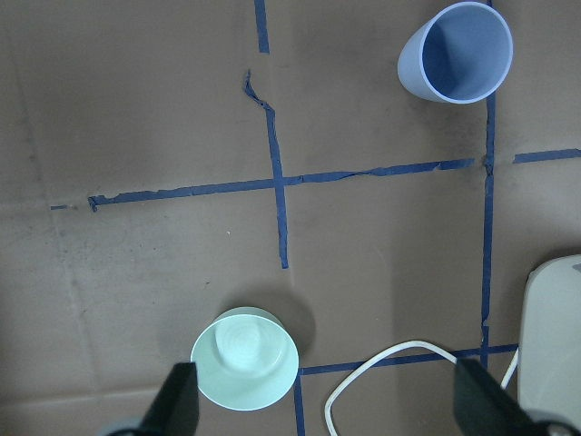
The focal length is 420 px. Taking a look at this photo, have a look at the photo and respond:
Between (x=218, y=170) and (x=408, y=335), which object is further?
(x=408, y=335)

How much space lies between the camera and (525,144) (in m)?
0.46

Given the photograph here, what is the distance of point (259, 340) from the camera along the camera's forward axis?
0.50 m

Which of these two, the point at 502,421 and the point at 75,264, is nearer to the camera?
the point at 502,421

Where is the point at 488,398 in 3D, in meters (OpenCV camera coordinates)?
(0.055, 0.053, 0.120)

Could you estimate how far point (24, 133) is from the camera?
43.5 centimetres

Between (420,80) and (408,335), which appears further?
(408,335)

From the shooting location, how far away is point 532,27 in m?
0.43

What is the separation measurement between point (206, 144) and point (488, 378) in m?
0.38

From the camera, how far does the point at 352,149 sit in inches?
17.95

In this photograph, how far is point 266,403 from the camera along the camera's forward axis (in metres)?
0.48

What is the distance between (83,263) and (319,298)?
27.1cm

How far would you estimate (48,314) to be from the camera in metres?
0.48

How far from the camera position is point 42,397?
511 mm

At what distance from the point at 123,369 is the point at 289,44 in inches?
16.55

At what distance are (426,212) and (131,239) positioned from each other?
0.33 metres

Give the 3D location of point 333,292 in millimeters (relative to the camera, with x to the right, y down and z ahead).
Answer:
(44, 91, 495)

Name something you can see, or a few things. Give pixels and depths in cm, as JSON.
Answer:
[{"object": "mint-green bowl", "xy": [245, 358], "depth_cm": 50.6}]
